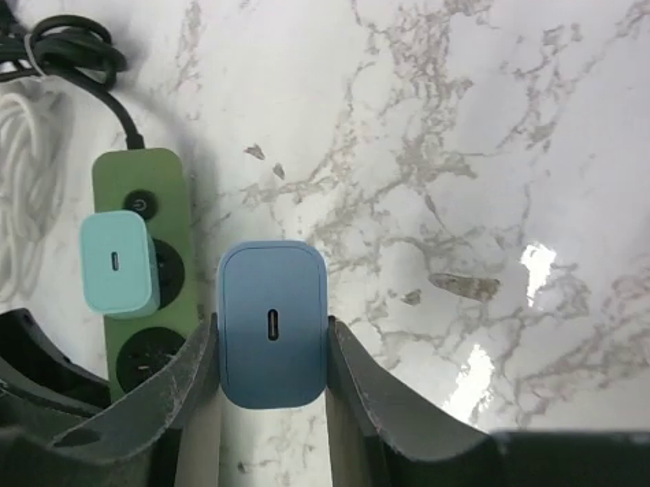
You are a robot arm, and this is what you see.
How far is the pale blue rectangular plug at pixel <273, 323> to the long green plastic socket strip at pixel <160, 173>, in cm? Number only. Answer: 16.2
Depth estimate for the pale blue rectangular plug at pixel <273, 323>, please. Report lengths in cm. Number only. Answer: 13.3
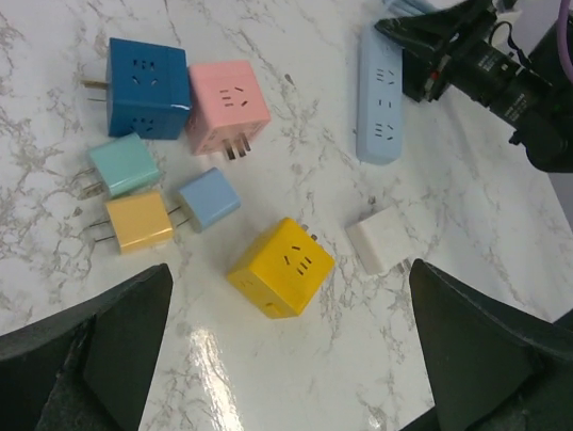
How far is the plug at pixel <381, 240> to the strip at pixel <378, 98>, in cm? Number only. Answer: 16.9
Depth estimate for the strip at pixel <378, 98>, please. Report lengths in cm. Number only. Answer: 47.8
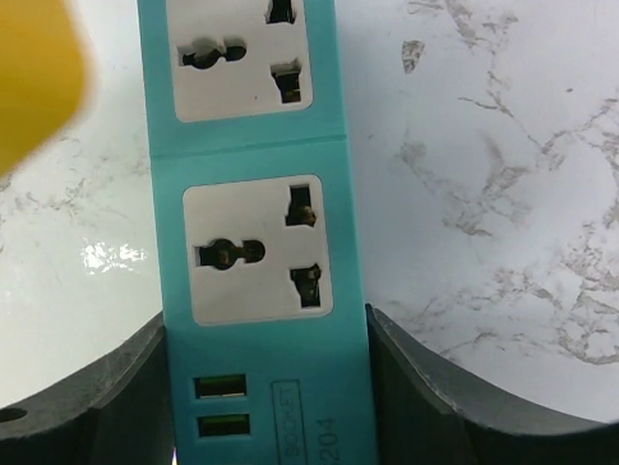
How far is the spot at pixel <220, 127> to the teal socket strip at pixel <255, 314>, in cm? Number only. Answer: 4.6
Depth estimate for the teal socket strip at pixel <255, 314>, please. Report lengths in cm. Number only. Answer: 11.7
